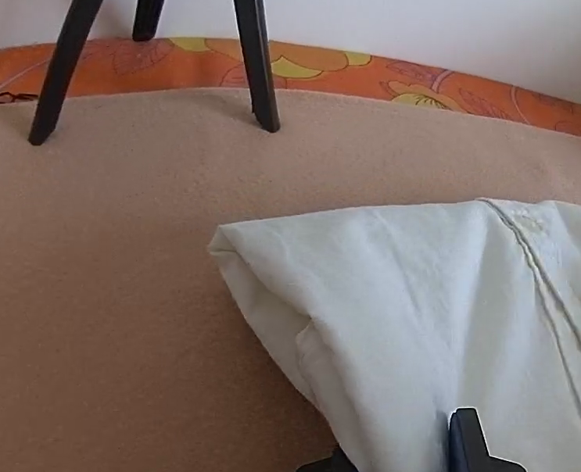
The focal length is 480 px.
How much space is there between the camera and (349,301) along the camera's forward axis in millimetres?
126

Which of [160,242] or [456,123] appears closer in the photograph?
[160,242]

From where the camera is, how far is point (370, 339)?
116mm

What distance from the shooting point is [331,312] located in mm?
121

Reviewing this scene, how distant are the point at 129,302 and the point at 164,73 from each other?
6.84 inches

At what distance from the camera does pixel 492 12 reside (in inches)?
14.35

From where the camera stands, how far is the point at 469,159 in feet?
0.957

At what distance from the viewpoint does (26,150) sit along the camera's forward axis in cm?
21.3

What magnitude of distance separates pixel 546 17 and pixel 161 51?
13.26 inches

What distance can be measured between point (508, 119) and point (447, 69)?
8.0cm

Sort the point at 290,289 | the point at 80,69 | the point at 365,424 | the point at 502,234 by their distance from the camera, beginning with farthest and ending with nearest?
1. the point at 80,69
2. the point at 502,234
3. the point at 290,289
4. the point at 365,424

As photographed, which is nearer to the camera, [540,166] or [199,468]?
[199,468]

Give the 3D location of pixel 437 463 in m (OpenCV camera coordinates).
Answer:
(0.031, 0.051, 0.095)

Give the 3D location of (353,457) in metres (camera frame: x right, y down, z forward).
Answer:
(0.012, 0.047, 0.094)

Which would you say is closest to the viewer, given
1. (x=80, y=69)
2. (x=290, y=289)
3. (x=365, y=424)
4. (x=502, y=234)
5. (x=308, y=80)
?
(x=365, y=424)

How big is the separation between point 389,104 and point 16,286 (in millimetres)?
255

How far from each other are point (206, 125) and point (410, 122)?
0.450 ft

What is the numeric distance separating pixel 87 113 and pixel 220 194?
0.318 ft

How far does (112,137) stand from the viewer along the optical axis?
0.755 feet

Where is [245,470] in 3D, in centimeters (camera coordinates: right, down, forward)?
(-1.6, 6.9, 13.2)

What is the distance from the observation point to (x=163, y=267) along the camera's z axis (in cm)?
18.1

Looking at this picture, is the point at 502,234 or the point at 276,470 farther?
the point at 502,234

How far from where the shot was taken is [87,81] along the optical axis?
0.266 metres
